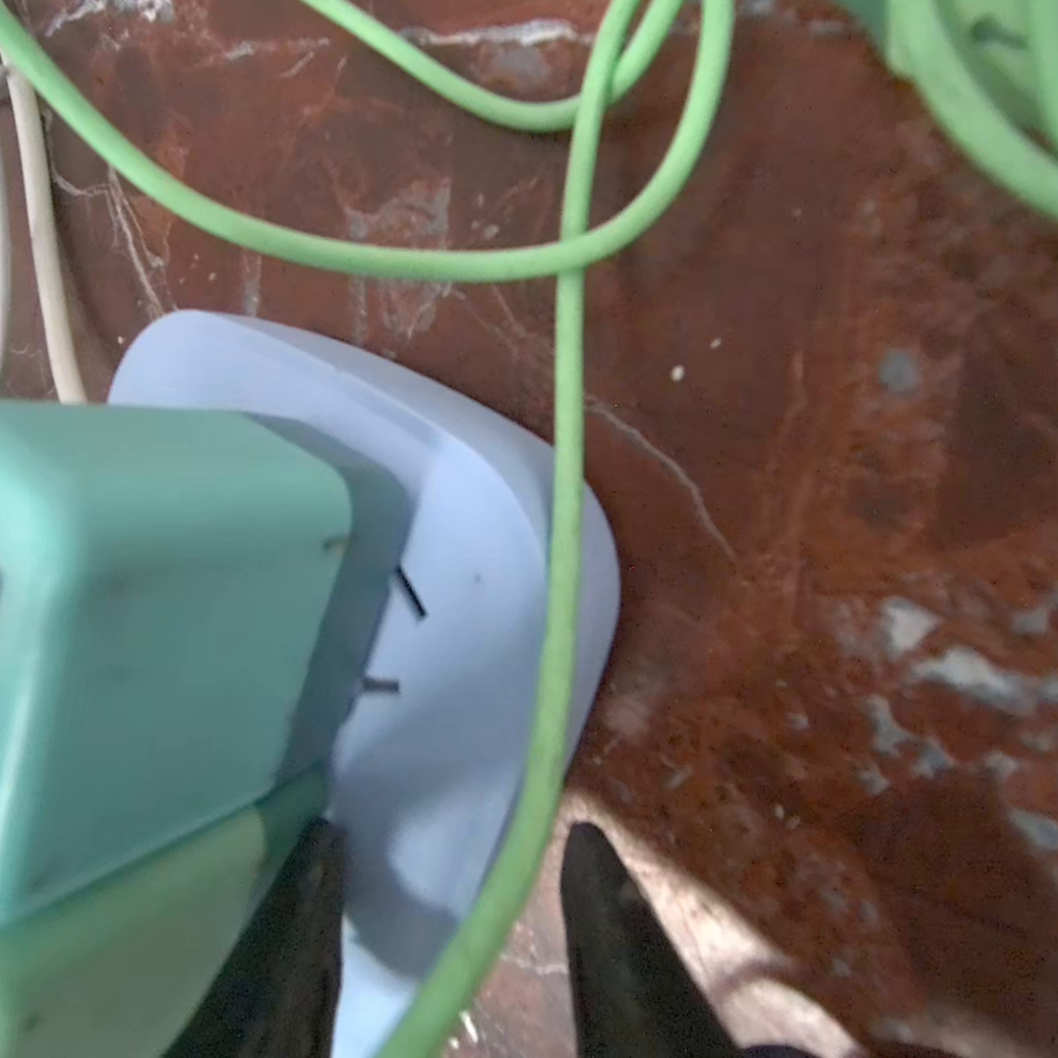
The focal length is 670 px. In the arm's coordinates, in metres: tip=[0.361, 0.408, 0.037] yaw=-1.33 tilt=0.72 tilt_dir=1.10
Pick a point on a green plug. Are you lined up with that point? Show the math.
Green plug: pixel (78, 941)
Where the gripper would land, going straight down: (438, 851)
Gap right in the picture ≈ -0.011 m
Gap up in the picture ≈ 0.010 m (measured parallel to the ground, though from here the point appears below the landing spot)
Picture right, in the arm's axes = (cos(yaw), sin(yaw)) = (cos(-1.33), sin(-1.33)) = (0.238, -0.971)
Picture up, in the arm's axes = (-sin(yaw), cos(yaw)) = (0.971, 0.238)
Move = gap right · picture right + gap up · picture up = -0.011 · (0.238, -0.971) + 0.010 · (0.971, 0.238) = (0.007, 0.013) m
Target = tip + move = (0.361, 0.408) + (0.007, 0.013) = (0.368, 0.421) m
Length of the move = √(0.007² + 0.013²) = 0.015 m
Lined up (within 0.02 m)? 0.015 < 0.02, so yes
